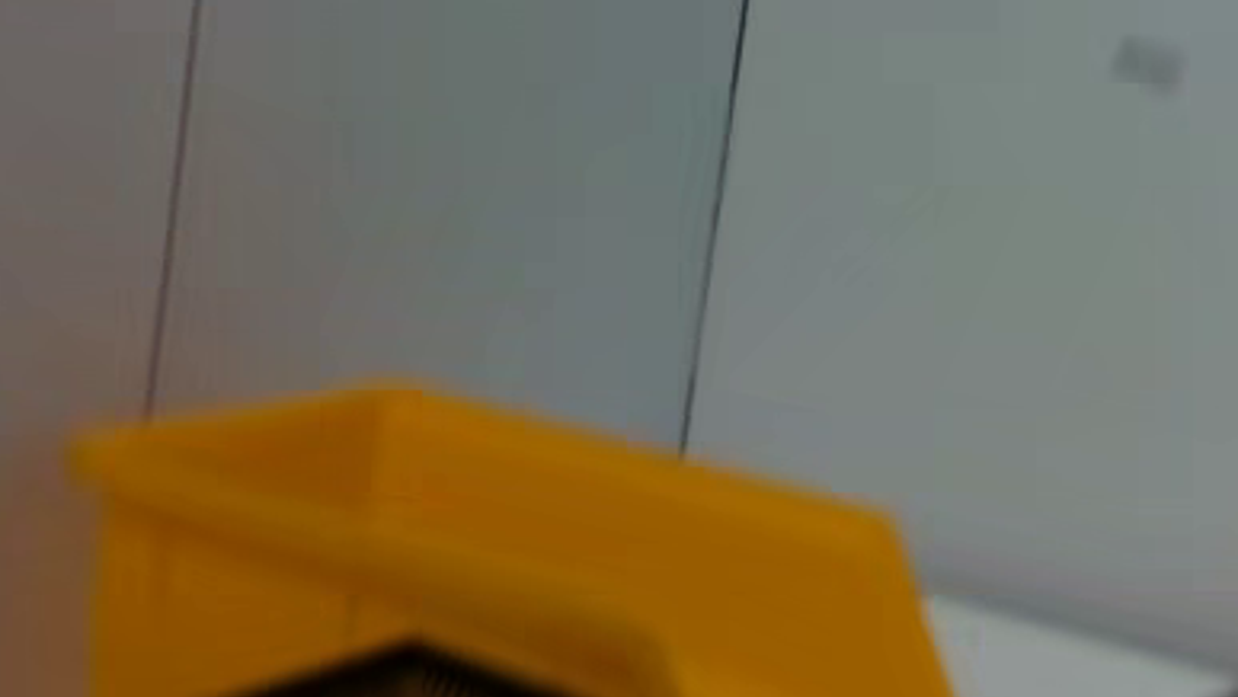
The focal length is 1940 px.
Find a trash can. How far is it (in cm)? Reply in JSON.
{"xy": [503, 602], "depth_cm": 46.4}
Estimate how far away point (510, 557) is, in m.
0.616
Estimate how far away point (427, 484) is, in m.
0.632
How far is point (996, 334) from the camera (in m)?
0.927
